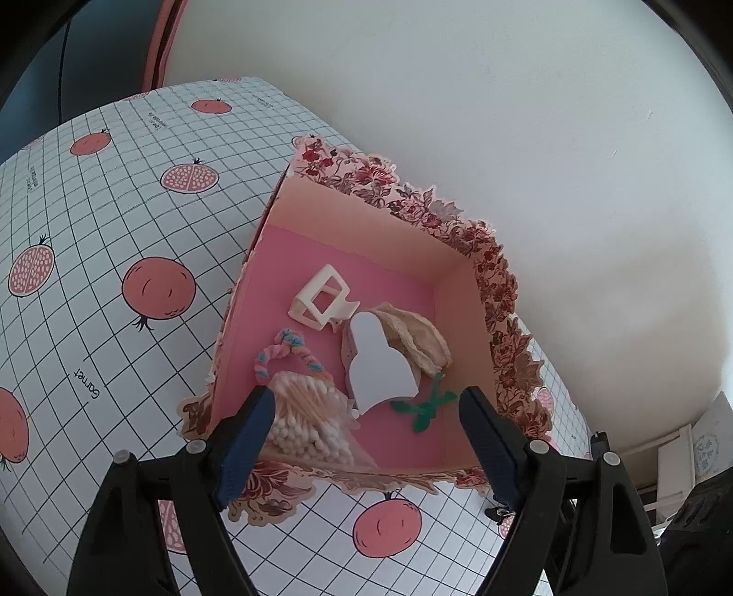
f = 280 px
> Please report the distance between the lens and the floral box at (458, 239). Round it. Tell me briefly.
Maybe 28 centimetres.
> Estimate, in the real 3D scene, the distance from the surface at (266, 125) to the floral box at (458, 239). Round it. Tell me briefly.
Around 35 centimetres.
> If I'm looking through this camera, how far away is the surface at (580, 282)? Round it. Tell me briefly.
Maybe 40 centimetres.
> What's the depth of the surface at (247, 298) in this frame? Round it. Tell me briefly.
22 centimetres.
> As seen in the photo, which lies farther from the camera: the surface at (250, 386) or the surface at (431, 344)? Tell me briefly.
Probably the surface at (431, 344).
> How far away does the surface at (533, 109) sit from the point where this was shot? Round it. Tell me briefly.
Roughly 29 centimetres.
